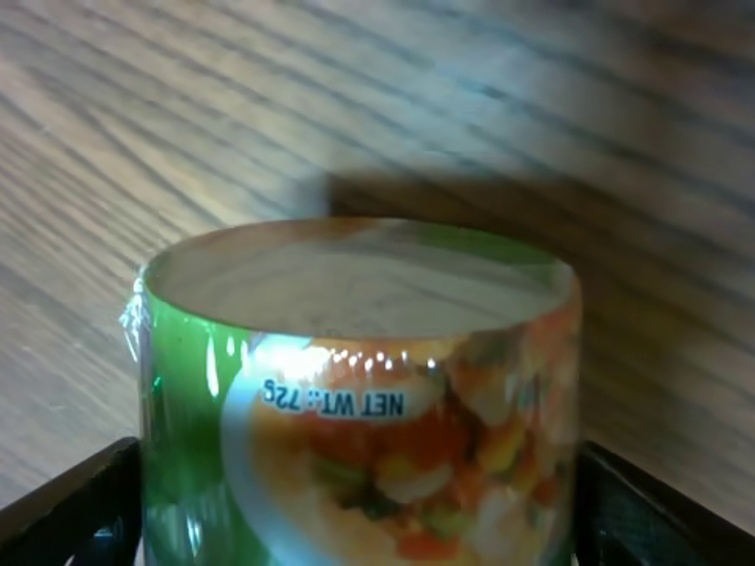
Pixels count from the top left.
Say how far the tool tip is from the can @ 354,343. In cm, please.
4.3

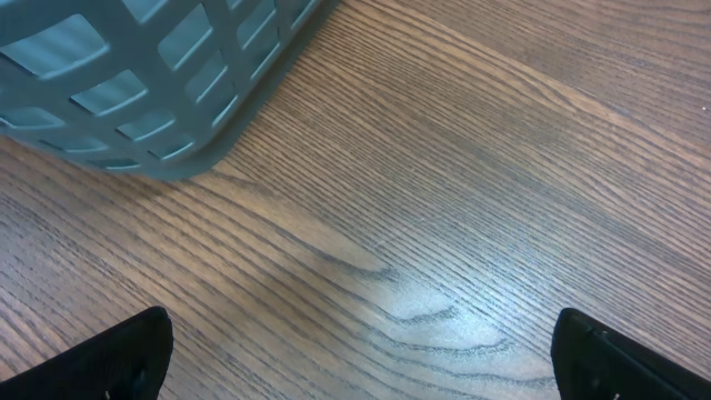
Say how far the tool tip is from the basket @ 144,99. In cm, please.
10.1

